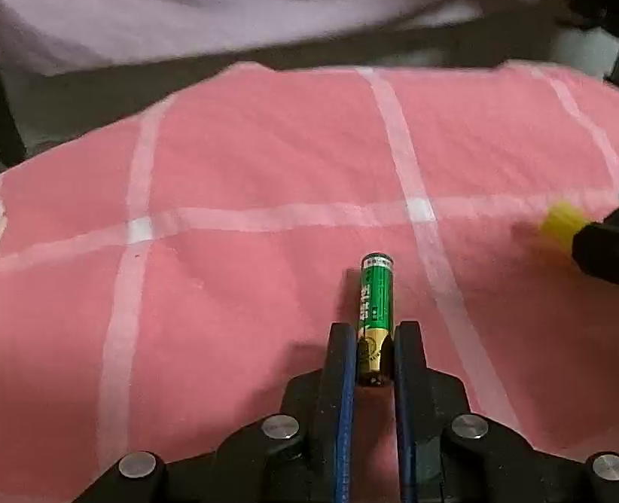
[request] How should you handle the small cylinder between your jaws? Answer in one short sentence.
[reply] Grip it gently but firmly along its sides so it doesn't roll or get dented.
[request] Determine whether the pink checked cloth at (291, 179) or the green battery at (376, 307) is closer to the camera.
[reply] Should be the green battery.
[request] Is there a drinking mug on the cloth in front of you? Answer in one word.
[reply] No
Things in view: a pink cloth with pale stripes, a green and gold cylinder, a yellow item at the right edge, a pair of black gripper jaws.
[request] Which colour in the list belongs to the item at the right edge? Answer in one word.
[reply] Yellow
